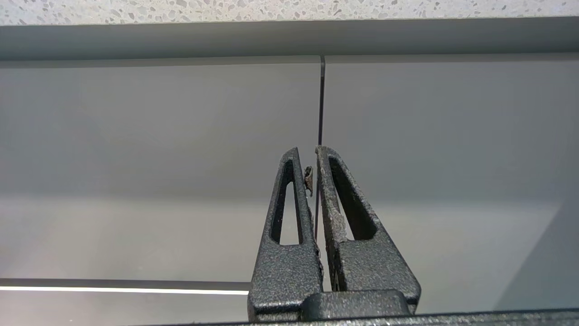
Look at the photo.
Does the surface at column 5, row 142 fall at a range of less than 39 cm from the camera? yes
